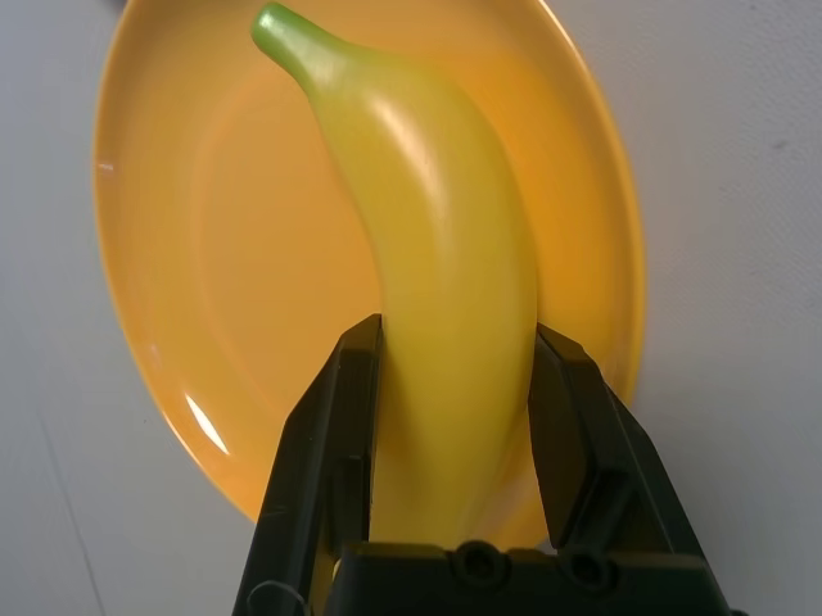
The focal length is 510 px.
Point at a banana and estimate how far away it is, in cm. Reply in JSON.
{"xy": [418, 154], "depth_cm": 10.4}
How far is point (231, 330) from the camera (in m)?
0.201
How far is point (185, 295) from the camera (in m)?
0.207
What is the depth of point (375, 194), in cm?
11.0
